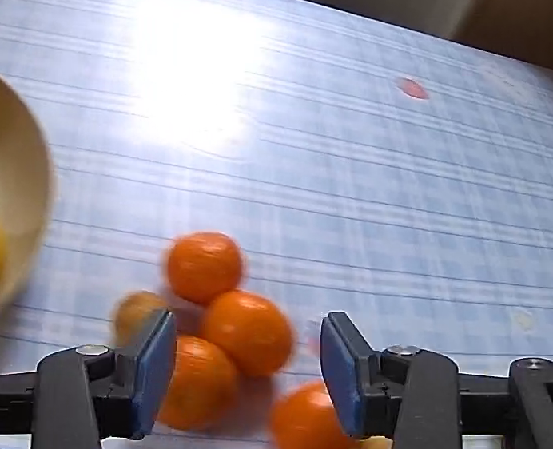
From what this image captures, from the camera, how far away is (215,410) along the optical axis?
21.9 cm

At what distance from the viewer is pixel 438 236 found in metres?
0.357

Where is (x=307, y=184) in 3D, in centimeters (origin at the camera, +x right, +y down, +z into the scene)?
(1.8, -2.3, 34.7)

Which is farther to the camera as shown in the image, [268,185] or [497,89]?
[497,89]

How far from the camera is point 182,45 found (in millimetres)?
390

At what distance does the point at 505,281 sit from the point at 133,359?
30.0 cm

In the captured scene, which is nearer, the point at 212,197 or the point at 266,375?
the point at 266,375

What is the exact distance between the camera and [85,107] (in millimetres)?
323

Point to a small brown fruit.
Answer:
(138, 313)

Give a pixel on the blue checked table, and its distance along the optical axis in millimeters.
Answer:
(456,161), 413 millimeters

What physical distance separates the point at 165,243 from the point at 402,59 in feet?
0.956

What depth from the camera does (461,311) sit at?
32.6cm

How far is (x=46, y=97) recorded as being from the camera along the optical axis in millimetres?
318

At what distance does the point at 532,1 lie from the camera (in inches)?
24.11

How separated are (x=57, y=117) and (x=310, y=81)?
0.595ft

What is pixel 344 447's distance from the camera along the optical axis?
22.3 cm

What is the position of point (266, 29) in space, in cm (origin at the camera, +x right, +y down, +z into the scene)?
(-0.7, -14.8, 43.8)

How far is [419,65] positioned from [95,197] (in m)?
0.311

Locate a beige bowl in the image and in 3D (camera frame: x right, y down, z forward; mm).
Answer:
(26, 137), at (-120, -41, 266)

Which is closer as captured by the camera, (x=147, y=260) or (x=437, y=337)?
(x=147, y=260)
